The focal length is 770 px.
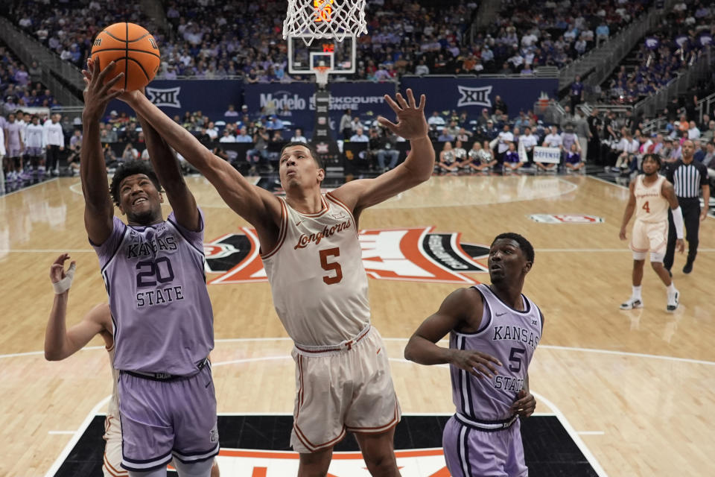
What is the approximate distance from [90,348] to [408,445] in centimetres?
365

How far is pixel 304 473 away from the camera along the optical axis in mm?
3717

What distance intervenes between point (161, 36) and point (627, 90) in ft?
59.8

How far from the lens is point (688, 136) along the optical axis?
2144 centimetres

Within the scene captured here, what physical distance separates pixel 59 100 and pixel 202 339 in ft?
91.8

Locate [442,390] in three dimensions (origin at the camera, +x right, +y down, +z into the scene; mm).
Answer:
(715, 1277, 6418)

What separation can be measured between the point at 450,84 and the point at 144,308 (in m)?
24.7

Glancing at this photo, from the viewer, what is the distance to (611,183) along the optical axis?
20141 mm

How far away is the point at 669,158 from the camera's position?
61.8 feet

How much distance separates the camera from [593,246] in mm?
12266

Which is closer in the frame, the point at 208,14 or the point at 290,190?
the point at 290,190

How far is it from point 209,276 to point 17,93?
1950 centimetres

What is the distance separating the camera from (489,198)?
17.3 metres

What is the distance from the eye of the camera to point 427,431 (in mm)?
5602

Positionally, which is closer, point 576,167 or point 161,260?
point 161,260

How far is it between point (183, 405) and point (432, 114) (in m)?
23.8

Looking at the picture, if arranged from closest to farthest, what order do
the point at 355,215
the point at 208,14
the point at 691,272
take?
1. the point at 355,215
2. the point at 691,272
3. the point at 208,14

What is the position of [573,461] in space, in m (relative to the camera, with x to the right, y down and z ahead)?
(1.46, 1.50, 5.15)

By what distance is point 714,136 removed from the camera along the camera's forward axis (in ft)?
62.5

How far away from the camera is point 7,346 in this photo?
7.52m

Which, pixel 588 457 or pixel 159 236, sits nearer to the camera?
pixel 159 236

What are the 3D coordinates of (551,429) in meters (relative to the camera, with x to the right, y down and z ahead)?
(1.43, 1.41, 5.65)

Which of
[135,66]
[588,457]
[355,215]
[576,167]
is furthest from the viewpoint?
[576,167]
